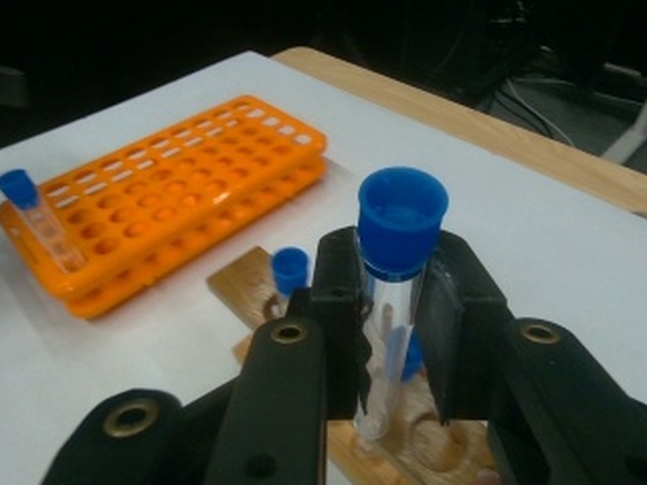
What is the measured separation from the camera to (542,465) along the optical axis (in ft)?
0.202

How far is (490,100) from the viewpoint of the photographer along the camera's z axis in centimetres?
176.0

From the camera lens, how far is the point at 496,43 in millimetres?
1637

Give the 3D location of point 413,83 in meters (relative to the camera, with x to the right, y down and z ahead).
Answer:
(0.337, -0.592, 1.618)

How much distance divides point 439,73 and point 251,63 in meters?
1.178

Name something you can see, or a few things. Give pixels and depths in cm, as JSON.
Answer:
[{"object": "blue-capped tube", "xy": [391, 294], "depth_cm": 7.9}]

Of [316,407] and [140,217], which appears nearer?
[316,407]

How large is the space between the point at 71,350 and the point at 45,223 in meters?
0.097

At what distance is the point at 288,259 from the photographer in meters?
0.184

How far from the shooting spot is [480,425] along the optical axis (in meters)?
0.169

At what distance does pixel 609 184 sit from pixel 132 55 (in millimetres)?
1196

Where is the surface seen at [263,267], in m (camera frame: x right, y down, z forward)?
(-0.031, 0.013, 0.236)

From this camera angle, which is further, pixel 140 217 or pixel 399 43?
pixel 399 43

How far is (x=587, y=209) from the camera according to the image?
1.229 ft

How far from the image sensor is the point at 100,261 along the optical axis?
297 mm

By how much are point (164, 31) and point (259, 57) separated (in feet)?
2.525

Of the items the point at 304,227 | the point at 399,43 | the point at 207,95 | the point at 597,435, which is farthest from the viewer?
the point at 399,43

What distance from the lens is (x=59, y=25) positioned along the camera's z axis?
1.025 metres
